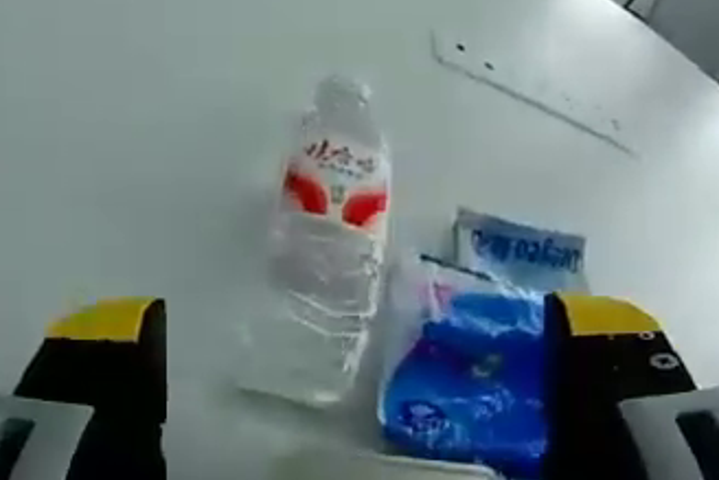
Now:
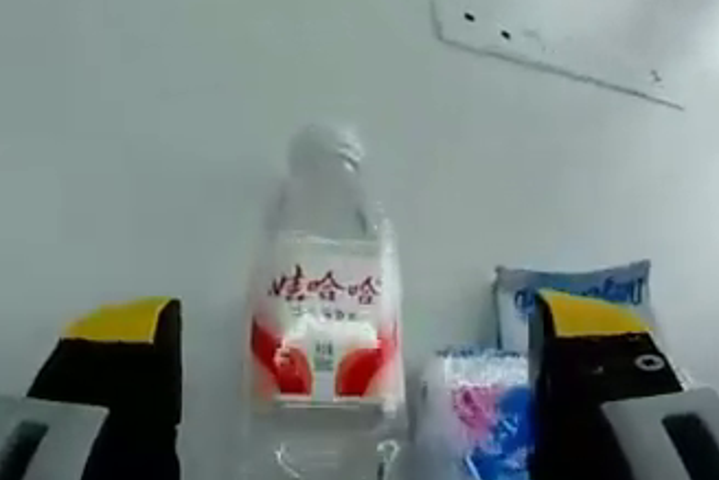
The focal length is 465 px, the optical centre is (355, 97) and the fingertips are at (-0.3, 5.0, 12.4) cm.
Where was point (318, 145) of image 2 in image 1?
[340, 88]
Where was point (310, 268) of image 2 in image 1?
[333, 142]
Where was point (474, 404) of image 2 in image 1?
[439, 293]
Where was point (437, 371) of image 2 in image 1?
[411, 260]
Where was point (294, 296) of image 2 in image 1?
[321, 157]
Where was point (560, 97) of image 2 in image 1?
[530, 121]
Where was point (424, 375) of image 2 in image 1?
[400, 260]
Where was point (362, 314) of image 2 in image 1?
[365, 177]
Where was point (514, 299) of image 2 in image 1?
[470, 235]
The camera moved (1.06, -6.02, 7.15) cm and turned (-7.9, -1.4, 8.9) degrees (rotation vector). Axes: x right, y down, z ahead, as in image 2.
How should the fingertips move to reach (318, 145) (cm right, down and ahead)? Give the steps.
Match in image 1: (340, 88)
Lens distortion: small
With the camera's turn undone = (340, 88) rotated by (7.9, 1.4, -8.9) degrees = (345, 25)
Disparity in y = 25 − 145 = -120 px
Pixels from centre = 25 − 97 = -72 px
Depth = (focal length × move down − pixels from centre × move ahead) ÷ disparity = (465 × (-6.02) − (-72) × 7.15) ÷ (-120) = (-2799.3 − (-514.8)) ÷ (-120) = -2284.5 ÷ (-120) = 19.0 cm
Right of the camera = (x − centre x) × depth ÷ focal length = (318 − 355) × 19.0 ÷ 465 = -1.5 cm
Down from the camera = (y − centre y) × depth ÷ focal length = (145 − 97) × 19.0 ÷ 465 = 2.0 cm
From the fingertips = (right, down, depth) − fingertips = (-1.5, 2.0, 19.0) − (-0.3, 5.0, 12.4) = (-1.2, -3.0, 6.6) cm
Between the fingers? no
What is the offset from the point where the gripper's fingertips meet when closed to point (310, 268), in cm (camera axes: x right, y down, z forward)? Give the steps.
Match in image 1: (333, 142)
Lens distortion: small
With the camera's turn undone = (333, 142) rotated by (7.9, 1.4, -8.9) degrees = (347, 80)
Disparity in y = 80 − 268 = -188 px
Pixels from centre = 80 − 97 = -17 px
Depth = (focal length × move down − pixels from centre × move ahead) ÷ disparity = (465 × (-6.02) − (-17) × 7.15) ÷ (-188) = (-2799.3 − (-121.55)) ÷ (-188) = -2677.75 ÷ (-188) = 14.2 cm
Right of the camera ≈ -1.5 cm
Down from the camera ≈ 5.5 cm
From the fingertips = (right, down, depth) − fingertips = (-1.5, 5.5, 14.2) − (-0.3, 5.0, 12.4) = (-1.2, 0.5, 1.8) cm
Between the fingers? no
